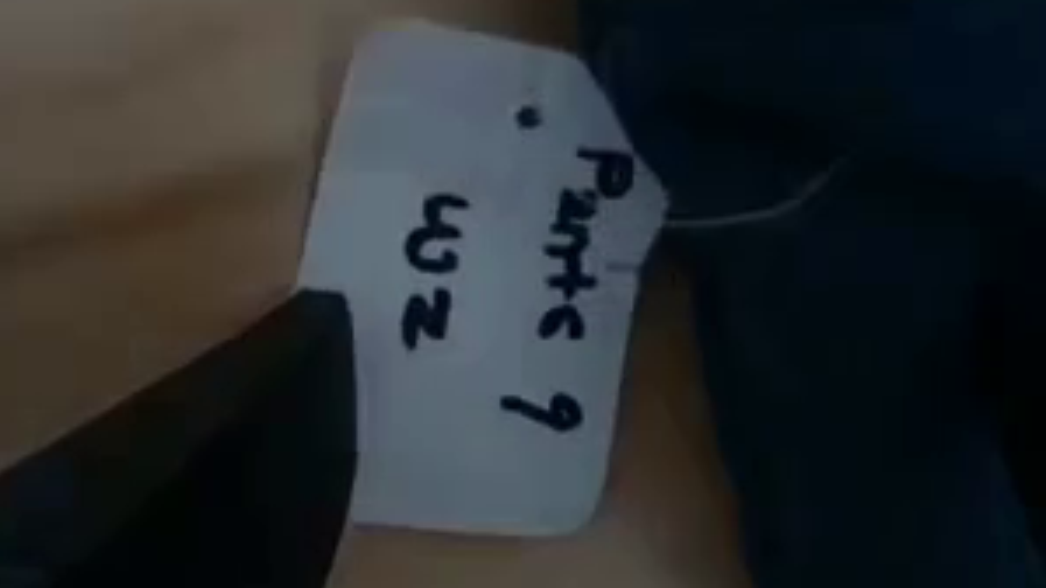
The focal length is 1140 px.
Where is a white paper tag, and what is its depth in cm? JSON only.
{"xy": [495, 323], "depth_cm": 10.8}
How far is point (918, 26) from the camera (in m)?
0.096
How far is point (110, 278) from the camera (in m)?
0.098
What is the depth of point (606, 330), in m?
0.111
